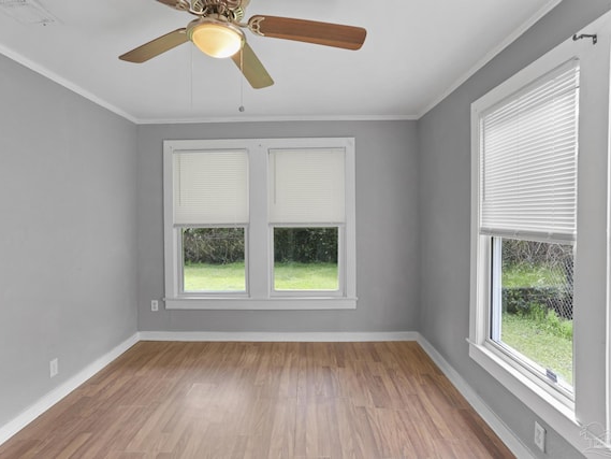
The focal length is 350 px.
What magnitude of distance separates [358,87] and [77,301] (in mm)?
3111

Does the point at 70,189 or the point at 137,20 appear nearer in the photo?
the point at 137,20

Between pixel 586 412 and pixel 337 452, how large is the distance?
4.35ft

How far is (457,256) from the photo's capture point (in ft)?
9.98

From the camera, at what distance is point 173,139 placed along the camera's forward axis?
4045 millimetres

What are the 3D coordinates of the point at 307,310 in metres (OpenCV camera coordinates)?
(0.02, 0.94, 4.07)

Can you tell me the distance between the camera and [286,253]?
13.6ft

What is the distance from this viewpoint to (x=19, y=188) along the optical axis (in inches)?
94.5

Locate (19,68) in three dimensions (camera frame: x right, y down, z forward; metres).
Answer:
(-2.01, -1.13, 2.41)

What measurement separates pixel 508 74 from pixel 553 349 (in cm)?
170

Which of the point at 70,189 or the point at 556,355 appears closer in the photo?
the point at 556,355

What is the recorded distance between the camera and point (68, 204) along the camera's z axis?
9.50 feet

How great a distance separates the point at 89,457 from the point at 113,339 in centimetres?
163

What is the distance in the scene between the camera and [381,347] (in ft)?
12.7

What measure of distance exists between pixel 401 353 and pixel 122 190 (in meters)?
3.45

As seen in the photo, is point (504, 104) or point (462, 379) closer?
point (504, 104)

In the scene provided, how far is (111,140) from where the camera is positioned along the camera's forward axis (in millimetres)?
3523

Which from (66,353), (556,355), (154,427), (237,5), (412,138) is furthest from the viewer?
(412,138)

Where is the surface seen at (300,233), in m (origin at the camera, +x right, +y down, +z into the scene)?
(-0.07, 0.05, 4.12)

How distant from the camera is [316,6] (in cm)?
194

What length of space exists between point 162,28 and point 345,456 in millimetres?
2830

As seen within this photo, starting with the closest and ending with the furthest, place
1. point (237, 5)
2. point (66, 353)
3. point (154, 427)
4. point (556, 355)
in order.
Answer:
point (237, 5) < point (556, 355) < point (154, 427) < point (66, 353)

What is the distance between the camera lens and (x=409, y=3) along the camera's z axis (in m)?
1.92
